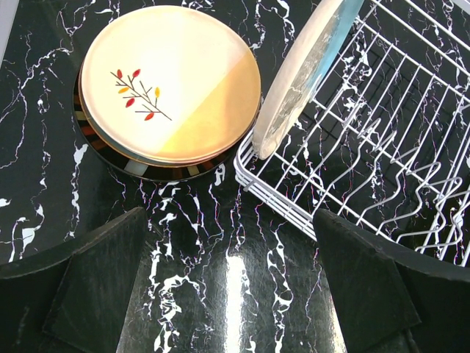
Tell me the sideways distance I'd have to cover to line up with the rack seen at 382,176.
22.7 cm to the right, approximately.
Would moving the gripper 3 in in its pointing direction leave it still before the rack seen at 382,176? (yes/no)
yes
